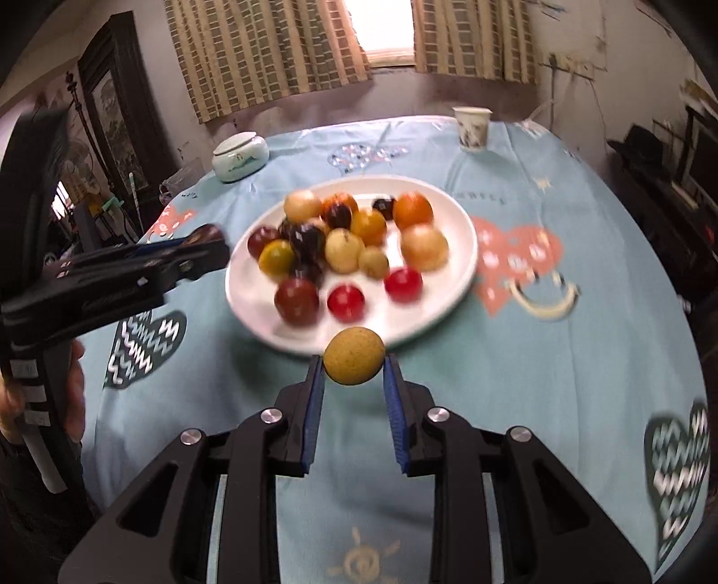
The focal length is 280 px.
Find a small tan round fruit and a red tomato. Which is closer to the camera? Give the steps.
Small tan round fruit: pixel (355, 353), depth ≈ 11.4 cm
Red tomato: pixel (402, 285), depth ≈ 22.2 cm
Compare the depths: 11.4 < 22.2
Closer to the camera: small tan round fruit
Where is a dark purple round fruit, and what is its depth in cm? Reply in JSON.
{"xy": [337, 218], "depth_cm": 27.7}
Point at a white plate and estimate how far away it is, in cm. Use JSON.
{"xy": [247, 289], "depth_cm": 27.4}
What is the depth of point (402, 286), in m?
0.222
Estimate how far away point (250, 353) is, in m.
0.237
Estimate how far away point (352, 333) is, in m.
0.121
